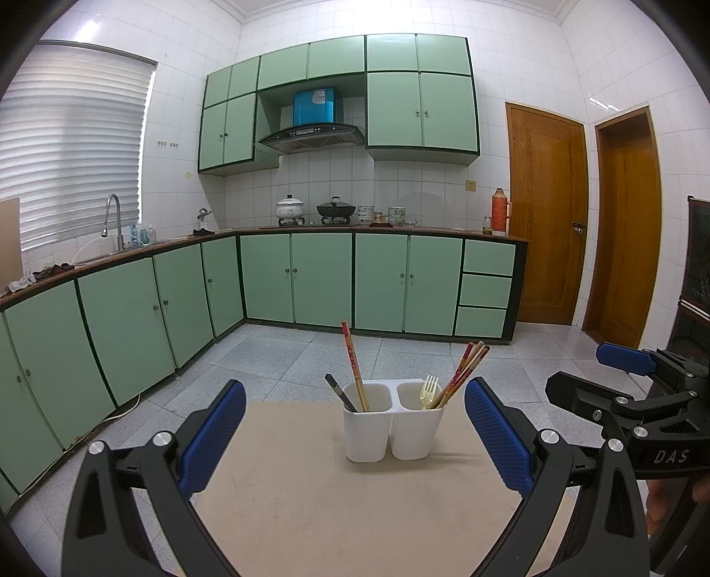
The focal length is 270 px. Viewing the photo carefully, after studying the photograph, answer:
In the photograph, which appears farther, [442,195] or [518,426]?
[442,195]

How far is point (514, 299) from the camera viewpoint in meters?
1.66

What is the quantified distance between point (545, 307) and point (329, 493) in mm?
2572

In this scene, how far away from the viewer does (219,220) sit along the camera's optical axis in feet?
7.83

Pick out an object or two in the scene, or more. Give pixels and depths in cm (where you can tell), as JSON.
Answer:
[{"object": "beige table", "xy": [333, 510], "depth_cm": 30.0}, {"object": "dark-handled spoon", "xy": [339, 392], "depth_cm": 30.4}, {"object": "pale fork", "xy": [429, 391], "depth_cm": 40.1}, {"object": "sink faucet", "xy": [120, 235]}, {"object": "white two-cup utensil holder", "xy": [393, 421], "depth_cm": 35.5}]

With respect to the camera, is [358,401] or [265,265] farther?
[265,265]

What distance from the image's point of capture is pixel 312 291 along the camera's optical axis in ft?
6.47

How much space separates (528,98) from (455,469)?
109.36 inches

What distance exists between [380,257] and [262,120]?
1551 millimetres

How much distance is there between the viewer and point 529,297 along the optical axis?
2.13 m

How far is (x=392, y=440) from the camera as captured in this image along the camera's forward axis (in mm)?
386

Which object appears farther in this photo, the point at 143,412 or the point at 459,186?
the point at 459,186

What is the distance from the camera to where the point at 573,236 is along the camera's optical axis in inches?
72.62

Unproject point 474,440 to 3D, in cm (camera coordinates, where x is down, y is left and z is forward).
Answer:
(25.4, -21.9, 41.9)

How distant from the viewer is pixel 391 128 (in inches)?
62.01

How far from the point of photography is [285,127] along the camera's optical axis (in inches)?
82.82

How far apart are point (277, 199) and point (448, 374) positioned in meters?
2.07

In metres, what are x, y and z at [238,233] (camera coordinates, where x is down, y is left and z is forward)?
(-0.535, 0.918, 1.950)
